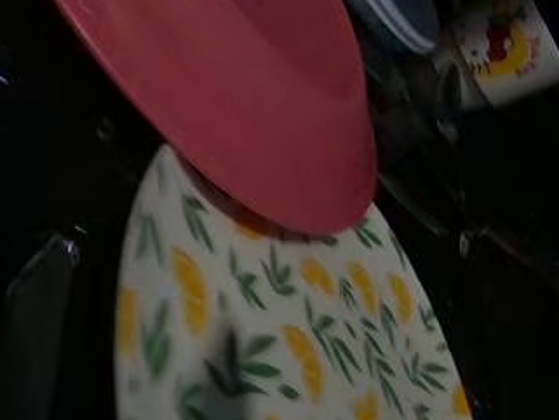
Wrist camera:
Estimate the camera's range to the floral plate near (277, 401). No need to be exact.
Seen from the camera, the floral plate near (277, 401) lies at a depth of 7 in.
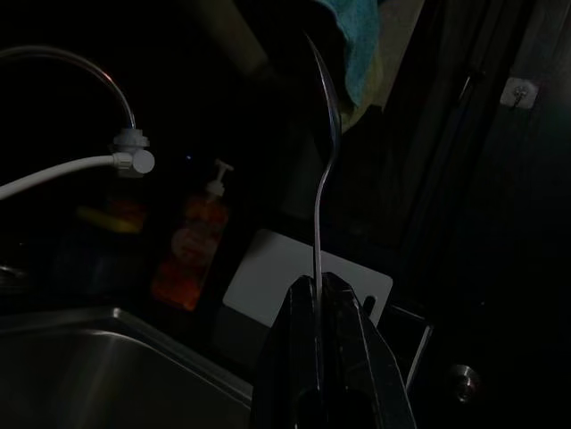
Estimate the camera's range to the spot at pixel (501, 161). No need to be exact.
Seen from the camera, the spot at pixel (501, 161) lies at a depth of 27 in.
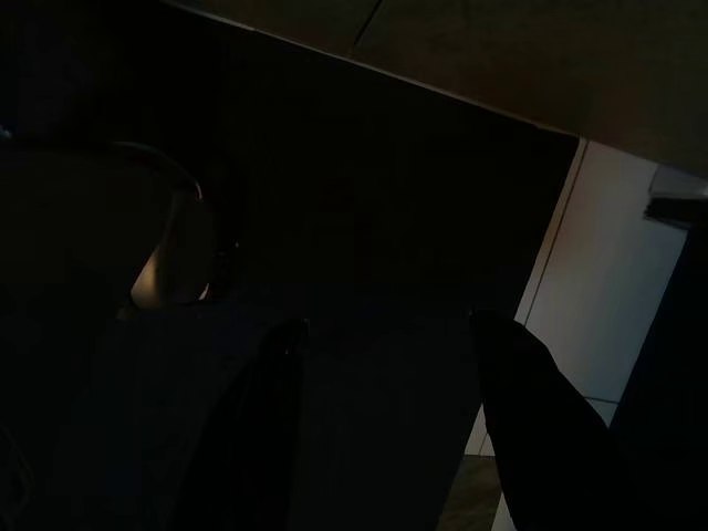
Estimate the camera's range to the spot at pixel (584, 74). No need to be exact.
Seen from the camera, the spot at pixel (584, 74) lies at a depth of 14 in.
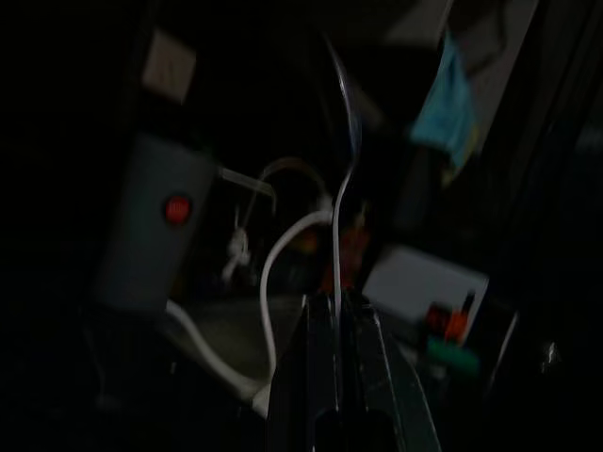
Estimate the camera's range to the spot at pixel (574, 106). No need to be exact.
Seen from the camera, the spot at pixel (574, 106) lies at a depth of 39 in.
